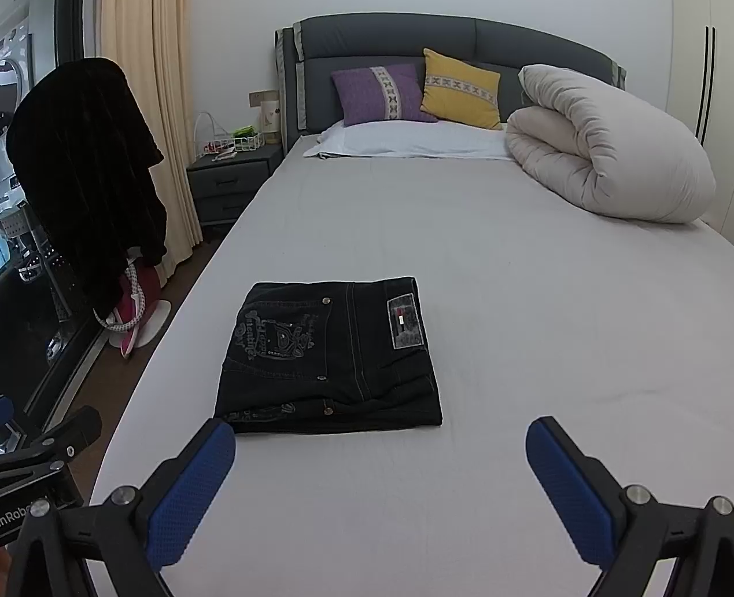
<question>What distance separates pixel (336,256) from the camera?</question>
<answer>Approximately 710mm</answer>
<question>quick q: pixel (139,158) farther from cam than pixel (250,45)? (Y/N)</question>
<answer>N</answer>
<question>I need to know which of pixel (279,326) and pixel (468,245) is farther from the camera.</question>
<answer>Pixel (468,245)</answer>
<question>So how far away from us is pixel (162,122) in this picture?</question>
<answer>Approximately 1486mm</answer>
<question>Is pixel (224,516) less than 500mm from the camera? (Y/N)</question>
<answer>Y</answer>
